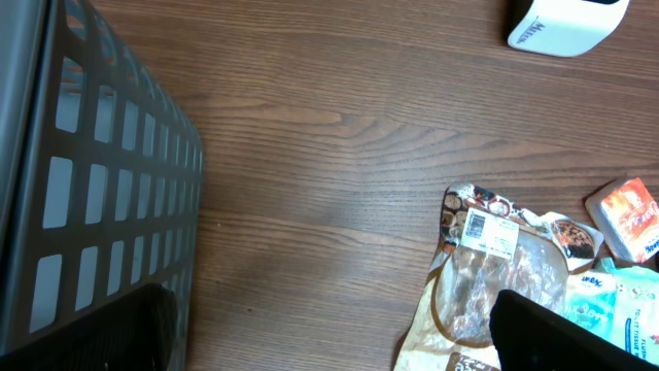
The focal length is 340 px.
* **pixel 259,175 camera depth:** 14 in
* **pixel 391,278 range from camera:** 14 in
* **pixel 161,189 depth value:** 9 in
